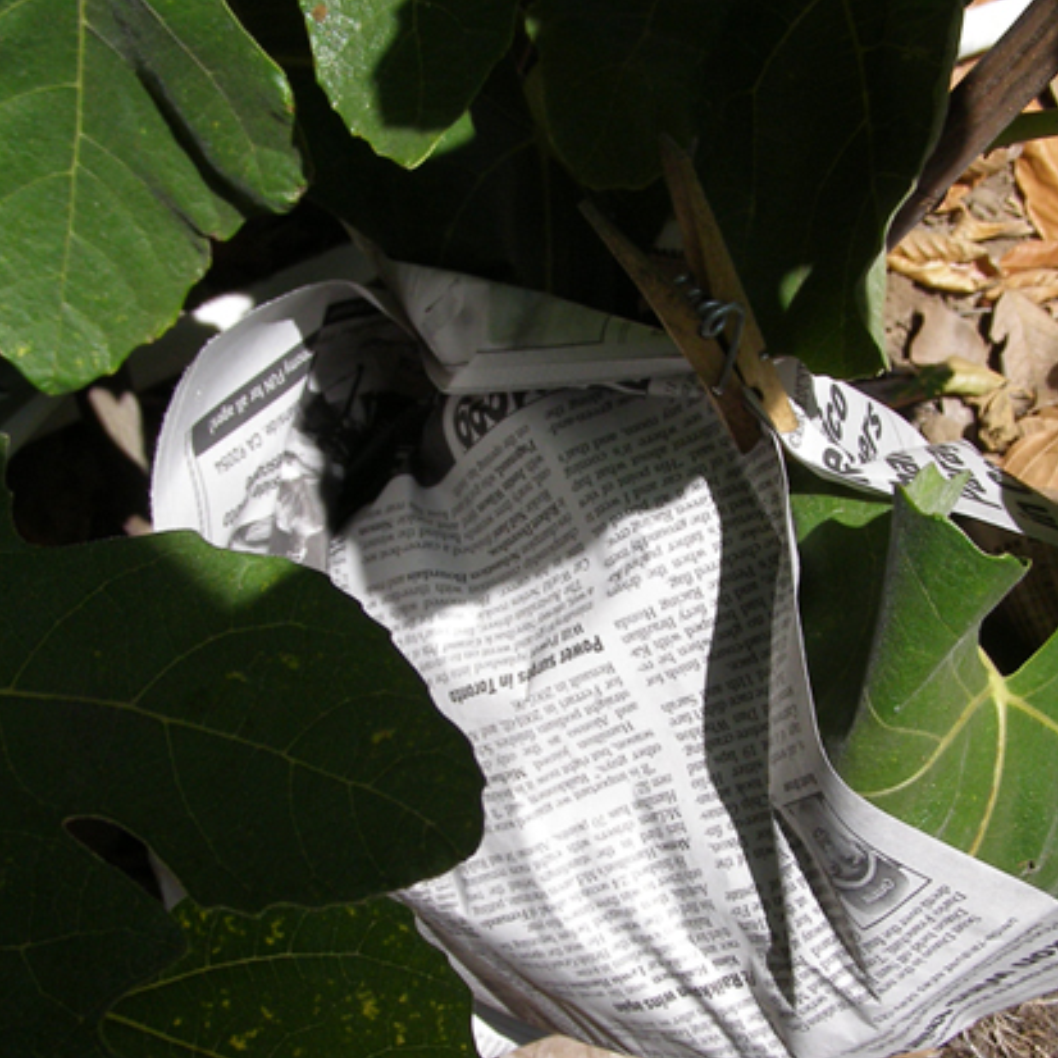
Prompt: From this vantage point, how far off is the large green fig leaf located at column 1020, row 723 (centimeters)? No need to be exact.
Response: 44 centimeters.

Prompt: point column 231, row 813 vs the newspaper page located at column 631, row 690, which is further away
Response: The newspaper page located at column 631, row 690.

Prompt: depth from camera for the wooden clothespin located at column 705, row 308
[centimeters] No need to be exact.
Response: 42 centimeters.

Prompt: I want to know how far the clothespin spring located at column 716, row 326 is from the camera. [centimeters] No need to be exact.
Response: 42 centimeters.

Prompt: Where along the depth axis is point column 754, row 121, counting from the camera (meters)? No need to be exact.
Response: 0.42 meters.

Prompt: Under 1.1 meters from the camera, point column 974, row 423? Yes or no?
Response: Yes.

